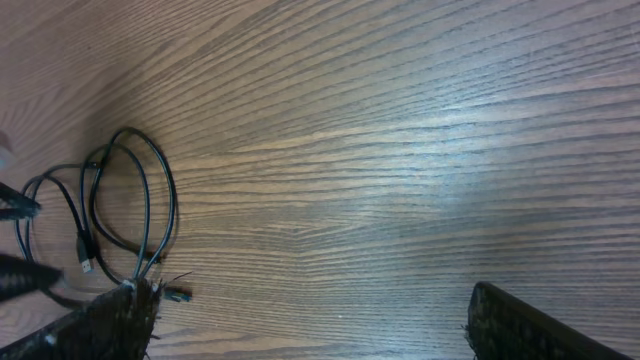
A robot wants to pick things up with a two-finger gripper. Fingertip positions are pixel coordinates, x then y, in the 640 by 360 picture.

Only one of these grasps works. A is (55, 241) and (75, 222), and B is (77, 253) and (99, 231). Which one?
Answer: B

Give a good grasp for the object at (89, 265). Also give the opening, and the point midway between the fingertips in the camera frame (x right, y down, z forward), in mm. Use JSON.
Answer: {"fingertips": [[70, 226], [94, 214]], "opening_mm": 52, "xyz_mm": [-279, 50, 380]}

